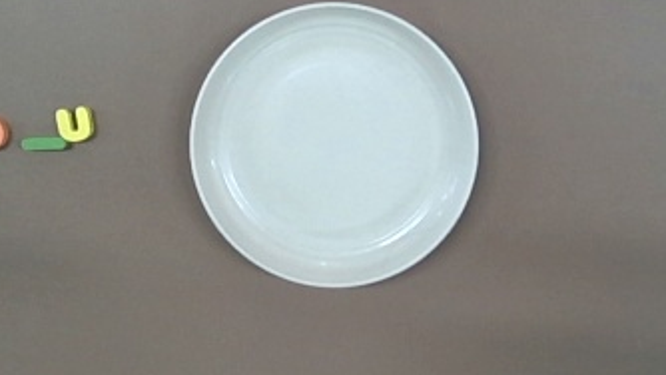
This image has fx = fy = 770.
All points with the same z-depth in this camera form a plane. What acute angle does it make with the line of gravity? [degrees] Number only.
78
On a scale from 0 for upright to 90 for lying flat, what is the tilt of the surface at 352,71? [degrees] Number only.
88
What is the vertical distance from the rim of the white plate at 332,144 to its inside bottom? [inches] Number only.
0.8
